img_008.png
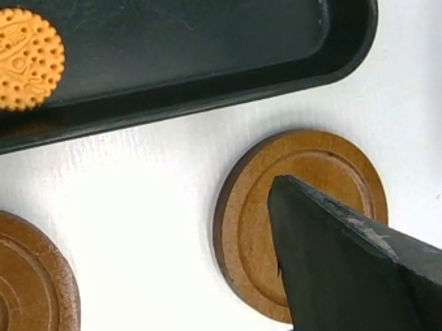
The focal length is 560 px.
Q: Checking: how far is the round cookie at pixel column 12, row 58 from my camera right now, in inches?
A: 9.7
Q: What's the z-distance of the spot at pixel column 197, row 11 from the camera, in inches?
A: 11.8
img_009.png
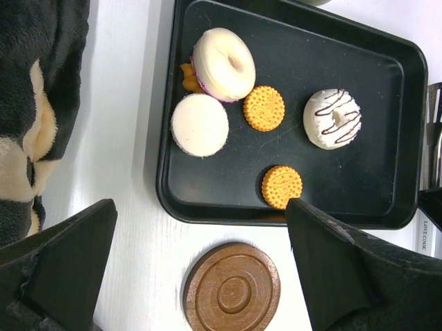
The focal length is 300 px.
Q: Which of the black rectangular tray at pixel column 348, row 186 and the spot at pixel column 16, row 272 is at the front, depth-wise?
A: spot at pixel column 16, row 272
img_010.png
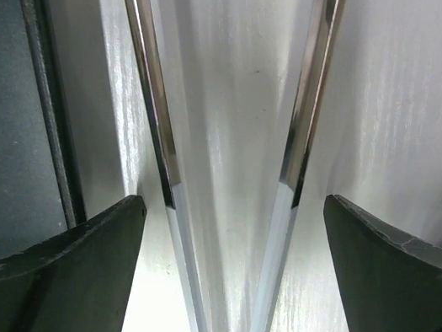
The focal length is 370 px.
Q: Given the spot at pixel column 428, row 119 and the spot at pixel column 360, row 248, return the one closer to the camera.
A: spot at pixel column 360, row 248
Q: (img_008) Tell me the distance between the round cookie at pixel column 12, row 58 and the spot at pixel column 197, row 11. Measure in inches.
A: 4.1
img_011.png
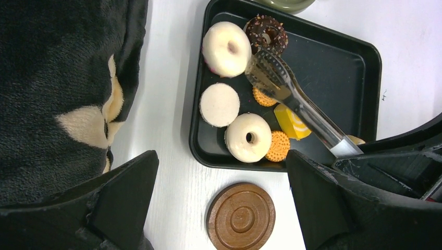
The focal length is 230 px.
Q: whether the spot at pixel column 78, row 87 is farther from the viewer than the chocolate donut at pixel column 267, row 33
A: No
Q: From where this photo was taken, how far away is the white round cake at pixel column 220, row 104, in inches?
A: 11.7
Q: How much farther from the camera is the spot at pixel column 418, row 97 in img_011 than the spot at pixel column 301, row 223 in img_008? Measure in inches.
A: 14.1
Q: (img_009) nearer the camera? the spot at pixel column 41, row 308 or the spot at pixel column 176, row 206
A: spot at pixel column 41, row 308
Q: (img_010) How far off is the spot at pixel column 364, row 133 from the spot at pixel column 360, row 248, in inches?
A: 2.2
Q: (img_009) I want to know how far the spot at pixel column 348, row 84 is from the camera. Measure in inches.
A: 15.1
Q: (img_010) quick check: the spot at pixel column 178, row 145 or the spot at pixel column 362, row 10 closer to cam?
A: spot at pixel column 362, row 10
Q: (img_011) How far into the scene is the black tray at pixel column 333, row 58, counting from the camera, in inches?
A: 16.0
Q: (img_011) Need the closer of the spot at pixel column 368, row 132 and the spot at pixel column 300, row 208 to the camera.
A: spot at pixel column 300, row 208
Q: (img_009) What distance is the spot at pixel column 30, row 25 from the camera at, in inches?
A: 5.9
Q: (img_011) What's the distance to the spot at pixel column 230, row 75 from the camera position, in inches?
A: 11.5
